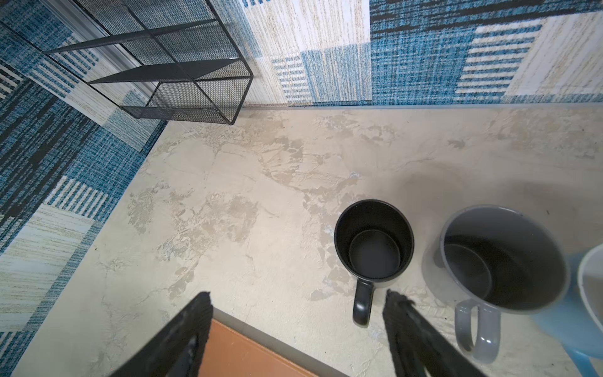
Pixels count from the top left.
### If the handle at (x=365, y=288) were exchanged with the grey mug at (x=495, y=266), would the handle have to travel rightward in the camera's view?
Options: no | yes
yes

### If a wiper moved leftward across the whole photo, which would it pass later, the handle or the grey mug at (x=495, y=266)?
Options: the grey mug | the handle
the handle

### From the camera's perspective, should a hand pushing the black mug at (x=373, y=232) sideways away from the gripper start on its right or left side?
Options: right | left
left

